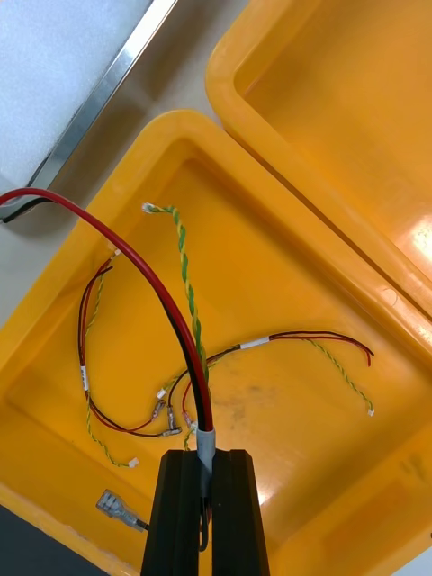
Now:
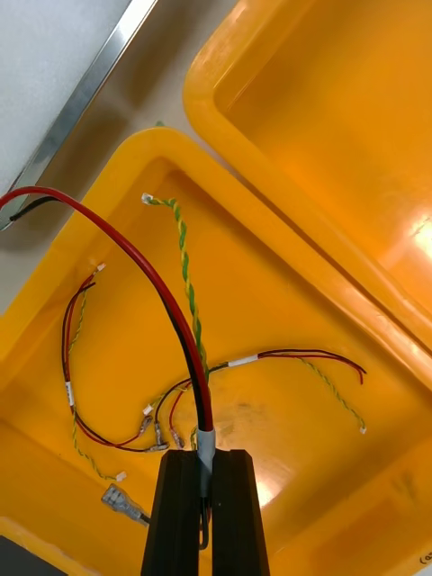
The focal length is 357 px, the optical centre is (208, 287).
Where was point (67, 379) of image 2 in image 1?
[82, 363]
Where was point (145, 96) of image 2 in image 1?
[163, 88]
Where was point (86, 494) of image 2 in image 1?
[99, 480]
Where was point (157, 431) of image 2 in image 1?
[170, 415]
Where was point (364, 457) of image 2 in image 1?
[373, 440]
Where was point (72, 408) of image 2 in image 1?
[86, 393]
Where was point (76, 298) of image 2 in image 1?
[94, 282]
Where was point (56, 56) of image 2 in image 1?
[79, 49]
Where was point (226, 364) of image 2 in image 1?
[238, 347]
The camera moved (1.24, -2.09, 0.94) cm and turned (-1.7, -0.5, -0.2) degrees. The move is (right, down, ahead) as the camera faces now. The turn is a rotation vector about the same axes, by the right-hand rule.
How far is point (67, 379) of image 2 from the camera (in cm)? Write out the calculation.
Match in image 1: (82, 363)
Lens distortion: small
Without the rotation = (82, 363) rotated by (1.7, 0.5, 0.2) degrees = (86, 351)
Disparity in y = 351 - 379 = -28 px
Pixels from centre = 351 - 287 = 64 px
Depth = (focal length · move down - pixels from centre · move ahead) / disparity = (357 · (-2.09) - 64 · 0.94) / (-28) = (-746.13 - 60.16) / (-28) = -806.29 / (-28) = 28.8 cm
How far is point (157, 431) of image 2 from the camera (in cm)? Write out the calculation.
Match in image 1: (170, 415)
Lens distortion: small
Without the rotation = (170, 415) rotated by (1.7, 0.5, 0.2) degrees = (173, 403)
Disparity in y = 403 - 431 = -28 px
Pixels from centre = 403 - 287 = 116 px
Depth = (focal length · move down - pixels from centre · move ahead) / disparity = (357 · (-2.09) - 116 · 0.94) / (-28) = (-746.13 - 109.04) / (-28) = -855.17 / (-28) = 30.5 cm
